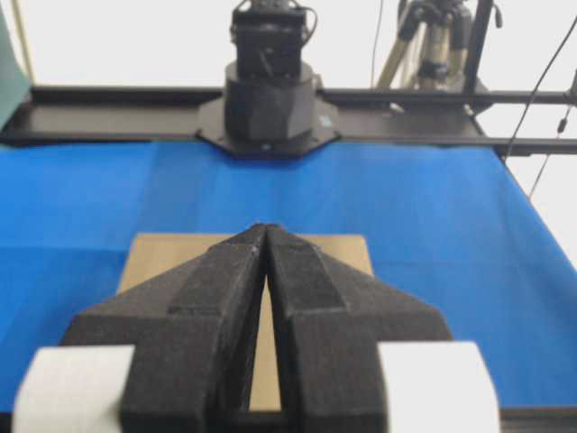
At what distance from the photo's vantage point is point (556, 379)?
472mm

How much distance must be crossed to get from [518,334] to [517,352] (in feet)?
0.081

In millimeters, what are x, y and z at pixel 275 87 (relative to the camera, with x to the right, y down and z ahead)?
(-4, -166, 765)

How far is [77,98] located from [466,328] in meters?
0.755

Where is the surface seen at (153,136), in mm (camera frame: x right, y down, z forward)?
(-187, -114, 861)

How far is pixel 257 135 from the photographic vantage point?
31.71 inches

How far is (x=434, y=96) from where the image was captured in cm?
100.8

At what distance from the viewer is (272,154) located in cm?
79.3

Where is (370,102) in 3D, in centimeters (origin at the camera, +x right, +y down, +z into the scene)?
(16.3, -19.4, 100.8)

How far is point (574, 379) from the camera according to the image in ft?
1.550

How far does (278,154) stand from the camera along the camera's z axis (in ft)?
2.603

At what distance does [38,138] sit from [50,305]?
1.289ft

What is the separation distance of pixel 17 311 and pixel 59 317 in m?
0.042

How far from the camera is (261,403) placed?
36.4 cm

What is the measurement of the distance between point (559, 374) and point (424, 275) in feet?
0.518

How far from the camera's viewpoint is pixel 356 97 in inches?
39.59

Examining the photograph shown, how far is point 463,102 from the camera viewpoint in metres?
1.013
